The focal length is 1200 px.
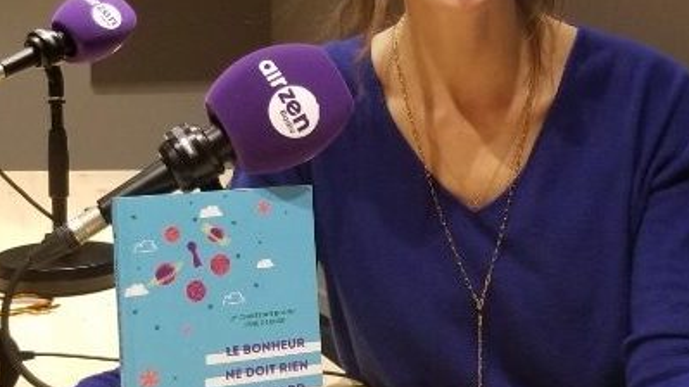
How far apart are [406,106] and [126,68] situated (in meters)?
3.31

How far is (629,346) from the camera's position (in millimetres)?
1228

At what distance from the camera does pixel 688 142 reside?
1277mm

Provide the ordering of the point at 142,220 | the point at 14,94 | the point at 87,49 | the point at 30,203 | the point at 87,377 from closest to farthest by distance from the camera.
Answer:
the point at 142,220, the point at 87,377, the point at 87,49, the point at 30,203, the point at 14,94

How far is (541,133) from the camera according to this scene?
1319 millimetres

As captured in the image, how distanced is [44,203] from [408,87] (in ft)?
3.38

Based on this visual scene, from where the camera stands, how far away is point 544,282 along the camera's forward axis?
1.30m

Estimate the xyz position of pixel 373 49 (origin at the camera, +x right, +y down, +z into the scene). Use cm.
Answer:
(4, -17, 145)

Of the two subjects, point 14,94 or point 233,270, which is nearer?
point 233,270

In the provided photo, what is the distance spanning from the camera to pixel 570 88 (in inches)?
52.3

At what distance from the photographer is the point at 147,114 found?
4.55m

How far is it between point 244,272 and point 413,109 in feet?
1.75

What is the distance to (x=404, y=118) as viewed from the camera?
1369 millimetres

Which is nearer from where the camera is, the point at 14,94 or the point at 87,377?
the point at 87,377

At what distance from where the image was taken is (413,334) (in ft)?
4.32

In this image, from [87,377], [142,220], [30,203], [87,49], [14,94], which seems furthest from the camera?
[14,94]

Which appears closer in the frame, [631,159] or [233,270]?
[233,270]

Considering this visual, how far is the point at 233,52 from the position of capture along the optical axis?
15.7ft

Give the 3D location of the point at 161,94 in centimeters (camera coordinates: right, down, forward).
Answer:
(-71, -38, 460)

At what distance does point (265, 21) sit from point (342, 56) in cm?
344

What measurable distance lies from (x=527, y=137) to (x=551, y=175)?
0.06 metres

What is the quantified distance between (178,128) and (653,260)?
0.58 meters

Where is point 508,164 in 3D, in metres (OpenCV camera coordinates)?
(0.18, -0.03, 1.34)
